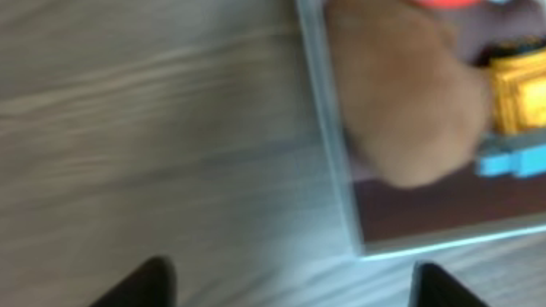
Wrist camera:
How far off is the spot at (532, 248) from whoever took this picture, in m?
0.324

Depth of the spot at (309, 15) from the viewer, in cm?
19.6

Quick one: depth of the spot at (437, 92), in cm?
20.7

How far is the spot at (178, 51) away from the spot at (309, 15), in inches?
4.8

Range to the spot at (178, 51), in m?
0.293

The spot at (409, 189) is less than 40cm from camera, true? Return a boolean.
true

